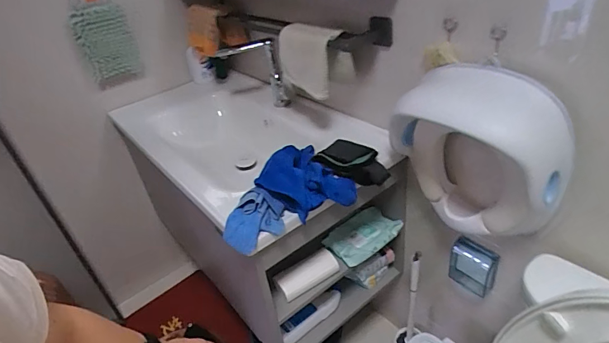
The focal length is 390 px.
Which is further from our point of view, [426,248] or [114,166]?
[114,166]

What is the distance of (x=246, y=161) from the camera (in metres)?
1.170

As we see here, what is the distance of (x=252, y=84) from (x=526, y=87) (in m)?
0.924

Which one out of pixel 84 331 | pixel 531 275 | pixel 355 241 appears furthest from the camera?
pixel 355 241

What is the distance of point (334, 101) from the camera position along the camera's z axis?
1.065 m

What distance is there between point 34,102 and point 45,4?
0.377 m

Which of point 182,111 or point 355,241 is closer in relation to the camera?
point 355,241

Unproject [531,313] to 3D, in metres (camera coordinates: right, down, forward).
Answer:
(0.350, 0.218, 0.595)

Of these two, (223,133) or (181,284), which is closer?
(223,133)

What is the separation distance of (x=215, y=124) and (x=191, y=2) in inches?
14.49

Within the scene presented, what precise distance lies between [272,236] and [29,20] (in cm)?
97.4

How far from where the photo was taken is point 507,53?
65.7 cm

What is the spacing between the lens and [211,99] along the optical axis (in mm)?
1264

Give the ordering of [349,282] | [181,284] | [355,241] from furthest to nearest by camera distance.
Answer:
[181,284]
[349,282]
[355,241]

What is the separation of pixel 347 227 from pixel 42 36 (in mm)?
1034

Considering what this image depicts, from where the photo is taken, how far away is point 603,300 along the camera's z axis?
0.521 metres

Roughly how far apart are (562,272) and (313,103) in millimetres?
709

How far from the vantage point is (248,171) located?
1.155m

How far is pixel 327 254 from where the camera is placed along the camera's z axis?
95.4 cm

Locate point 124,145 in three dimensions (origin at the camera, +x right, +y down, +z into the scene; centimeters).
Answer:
(-63.1, -9.1, 135.2)

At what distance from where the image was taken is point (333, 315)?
108.7 centimetres

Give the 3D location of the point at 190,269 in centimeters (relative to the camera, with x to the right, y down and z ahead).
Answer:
(-46.5, 40.1, 158.1)

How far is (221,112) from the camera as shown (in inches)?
48.10
